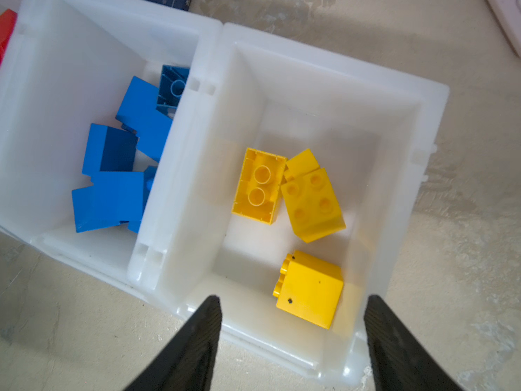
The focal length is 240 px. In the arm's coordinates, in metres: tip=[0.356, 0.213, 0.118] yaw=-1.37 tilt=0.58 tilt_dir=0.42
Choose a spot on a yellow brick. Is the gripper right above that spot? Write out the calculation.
Yellow brick: pixel (258, 190)
Where the gripper would land: (304, 267)
Gap right in the picture ~ -0.035 m
Gap up in the picture ~ 0.049 m
Picture right, in the arm's axes = (cos(yaw), sin(yaw)) = (cos(-1.37), sin(-1.37)) = (0.199, -0.980)
Picture up, in the arm's axes = (-sin(yaw), cos(yaw)) = (0.980, 0.199)
Move = gap right * picture right + gap up * picture up = -0.035 * (0.199, -0.980) + 0.049 * (0.980, 0.199) = (0.041, 0.044) m
Goal = tip + move = (0.356, 0.213) + (0.041, 0.044) = (0.397, 0.257) m
Length of the move = sqrt(0.041**2 + 0.044**2) = 0.060 m
Lined up (within 0.02 m)? 0.060 >= 0.02, so no
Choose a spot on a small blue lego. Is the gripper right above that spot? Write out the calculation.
Small blue lego: pixel (111, 143)
Where the gripper would land: (304, 267)
Gap right in the picture ~ -0.155 m
Gap up in the picture ~ 0.085 m
Picture right, in the arm's axes = (cos(yaw), sin(yaw)) = (cos(-1.37), sin(-1.37)) = (0.199, -0.980)
Picture up, in the arm's axes = (-sin(yaw), cos(yaw)) = (0.980, 0.199)
Move = gap right * picture right + gap up * picture up = -0.155 * (0.199, -0.980) + 0.085 * (0.980, 0.199) = (0.052, 0.169) m
Goal = tip + move = (0.356, 0.213) + (0.052, 0.169) = (0.408, 0.382) m
Length of the move = sqrt(0.052**2 + 0.169**2) = 0.177 m
Lined up (within 0.02 m)? 0.177 >= 0.02, so no
